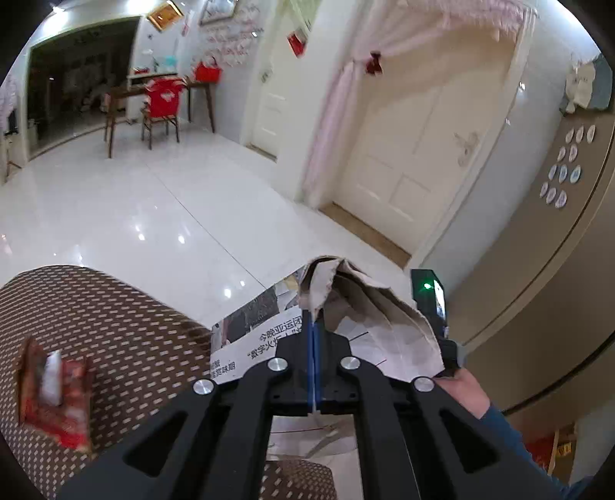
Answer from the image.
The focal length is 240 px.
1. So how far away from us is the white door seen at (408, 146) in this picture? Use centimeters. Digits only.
147.5
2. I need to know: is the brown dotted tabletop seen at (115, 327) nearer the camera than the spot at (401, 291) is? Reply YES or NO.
YES
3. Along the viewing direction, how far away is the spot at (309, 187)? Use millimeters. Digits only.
1838
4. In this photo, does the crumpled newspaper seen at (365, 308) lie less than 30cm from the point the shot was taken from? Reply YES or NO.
YES
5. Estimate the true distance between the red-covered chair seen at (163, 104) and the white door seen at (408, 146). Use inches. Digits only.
98.3
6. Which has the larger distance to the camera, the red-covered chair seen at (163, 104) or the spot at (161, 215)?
red-covered chair seen at (163, 104)
